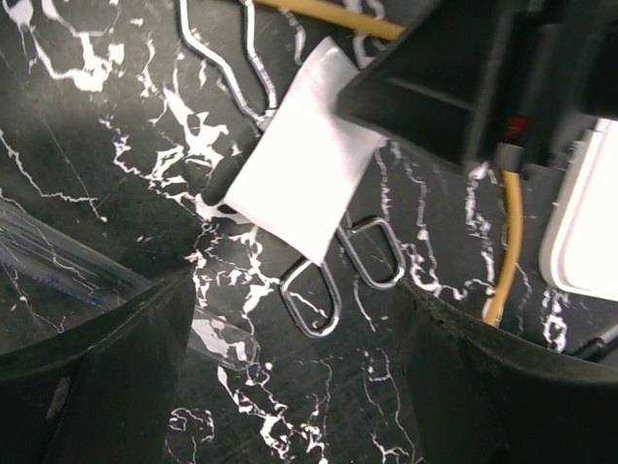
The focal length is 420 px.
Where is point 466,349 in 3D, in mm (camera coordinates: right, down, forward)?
(32, 24, 86)

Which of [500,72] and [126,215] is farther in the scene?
[126,215]

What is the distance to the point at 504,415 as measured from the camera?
0.070 metres

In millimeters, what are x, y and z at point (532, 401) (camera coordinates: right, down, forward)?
(33, 25, 62)

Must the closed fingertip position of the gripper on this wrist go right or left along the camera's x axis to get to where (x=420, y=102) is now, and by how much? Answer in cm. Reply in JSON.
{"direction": "right", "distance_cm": 5.1}

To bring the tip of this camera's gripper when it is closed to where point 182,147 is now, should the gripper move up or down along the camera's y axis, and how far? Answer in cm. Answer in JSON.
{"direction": "up", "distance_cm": 5.8}

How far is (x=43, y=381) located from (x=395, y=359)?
24.7 cm

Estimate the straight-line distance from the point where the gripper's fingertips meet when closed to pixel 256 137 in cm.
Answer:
8.6

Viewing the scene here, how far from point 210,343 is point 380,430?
0.491 feet

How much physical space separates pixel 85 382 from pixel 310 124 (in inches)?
6.43

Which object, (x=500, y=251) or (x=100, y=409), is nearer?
(x=100, y=409)

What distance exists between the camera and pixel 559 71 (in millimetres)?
122

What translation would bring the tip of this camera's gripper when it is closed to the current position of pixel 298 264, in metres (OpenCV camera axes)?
(0.002, -0.002, 0.079)

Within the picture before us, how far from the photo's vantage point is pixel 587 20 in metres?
0.114

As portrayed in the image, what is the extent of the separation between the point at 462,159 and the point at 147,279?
0.483 feet

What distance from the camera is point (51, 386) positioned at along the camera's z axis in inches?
2.49

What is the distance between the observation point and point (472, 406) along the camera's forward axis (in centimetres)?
8.3

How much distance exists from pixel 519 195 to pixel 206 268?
0.220 metres

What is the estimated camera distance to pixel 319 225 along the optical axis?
223mm

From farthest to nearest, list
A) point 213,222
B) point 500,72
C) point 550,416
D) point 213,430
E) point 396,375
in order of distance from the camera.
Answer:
point 396,375
point 213,430
point 213,222
point 500,72
point 550,416

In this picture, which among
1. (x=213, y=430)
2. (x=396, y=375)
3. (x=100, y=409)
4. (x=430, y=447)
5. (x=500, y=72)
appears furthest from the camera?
(x=396, y=375)

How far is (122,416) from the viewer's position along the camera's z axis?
89 millimetres

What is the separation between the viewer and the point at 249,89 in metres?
0.196

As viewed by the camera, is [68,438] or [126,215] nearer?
[68,438]

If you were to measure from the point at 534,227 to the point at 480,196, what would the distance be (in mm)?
64

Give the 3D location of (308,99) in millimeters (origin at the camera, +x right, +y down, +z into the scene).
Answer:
(0, -65, 205)

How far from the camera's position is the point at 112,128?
0.572ft
